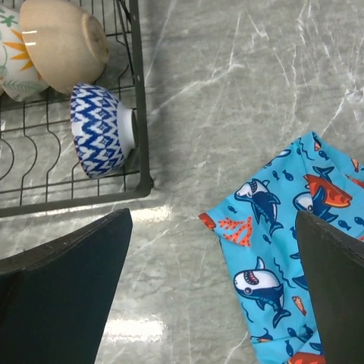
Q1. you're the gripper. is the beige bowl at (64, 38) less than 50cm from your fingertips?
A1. yes

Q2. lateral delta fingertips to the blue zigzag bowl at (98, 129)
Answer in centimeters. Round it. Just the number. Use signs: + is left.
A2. +13

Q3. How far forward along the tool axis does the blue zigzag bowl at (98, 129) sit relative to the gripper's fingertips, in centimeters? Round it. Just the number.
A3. 16

